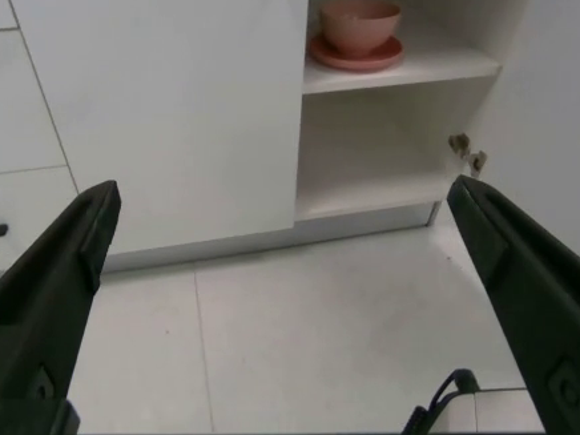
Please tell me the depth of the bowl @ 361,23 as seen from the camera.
~74.1 centimeters
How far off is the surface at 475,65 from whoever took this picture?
~79.6 centimeters
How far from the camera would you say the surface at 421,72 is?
~76.9 centimeters
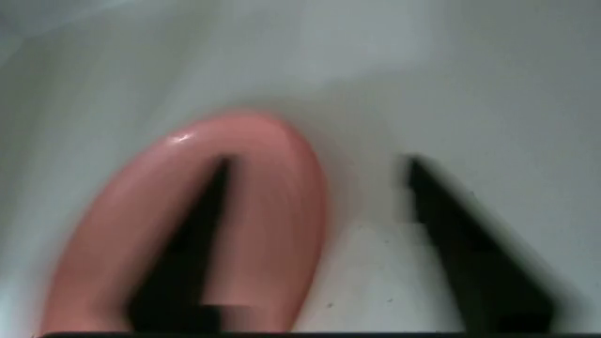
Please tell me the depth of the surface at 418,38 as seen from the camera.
~21.4 centimeters
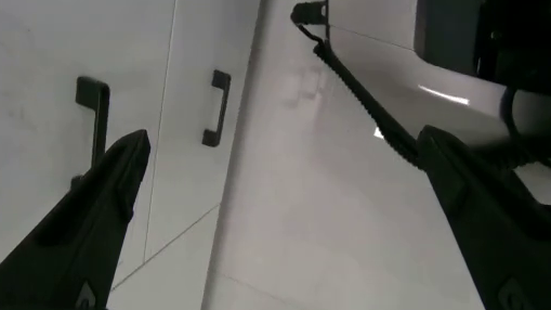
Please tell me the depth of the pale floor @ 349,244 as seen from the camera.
~67.0 centimeters
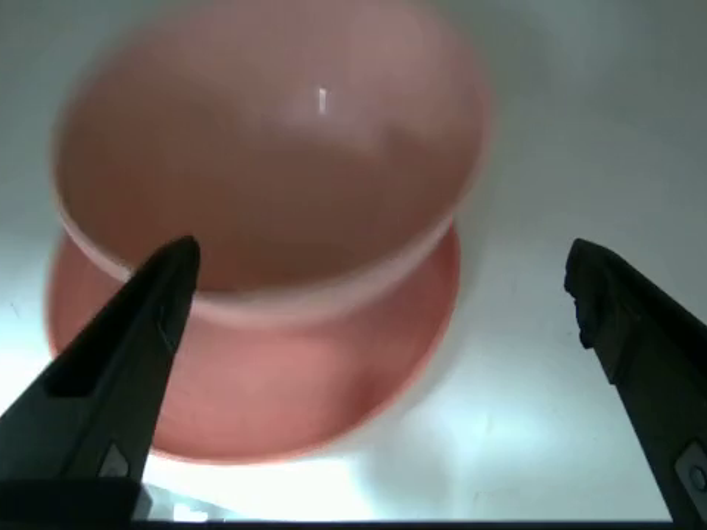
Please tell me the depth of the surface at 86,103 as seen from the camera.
~16.4 centimeters
